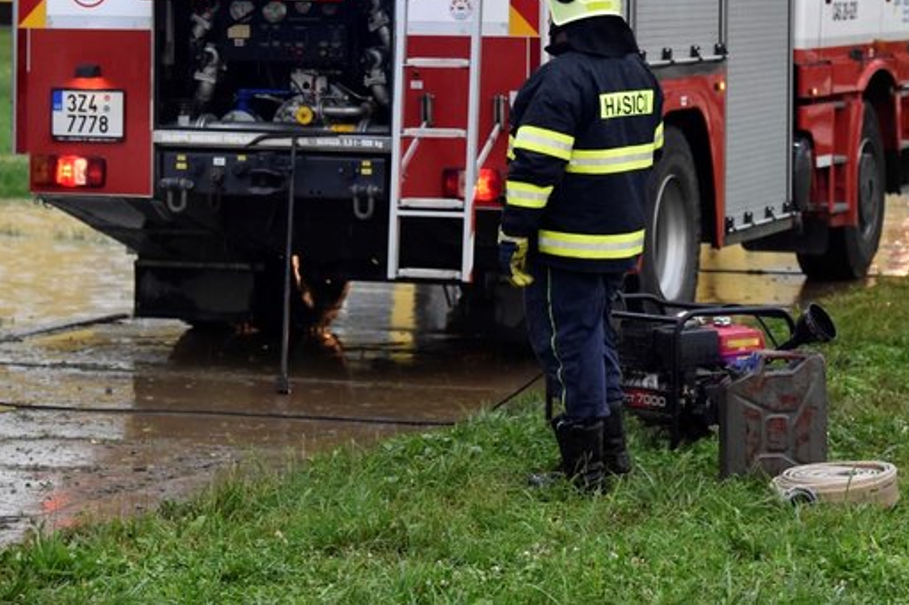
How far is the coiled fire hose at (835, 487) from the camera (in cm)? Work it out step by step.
Edge pixels: (771, 484), (899, 484)
Actual size ≈ 39.0 cm
Apparent size = 899 - 771 = 128 px
Focal length ≈ 2490 px
Depth = focal length * actual size / apparent size = 2490 * 39.0 / 128 = 758.7 cm
